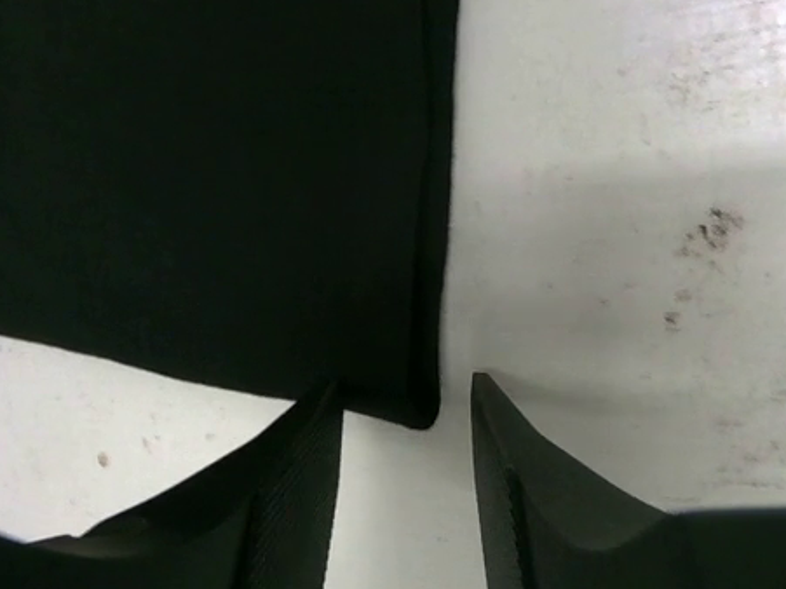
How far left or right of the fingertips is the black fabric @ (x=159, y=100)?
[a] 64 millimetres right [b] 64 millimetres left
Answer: [b]
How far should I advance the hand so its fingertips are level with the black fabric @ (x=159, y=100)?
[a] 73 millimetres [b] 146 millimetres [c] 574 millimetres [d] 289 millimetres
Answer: [a]
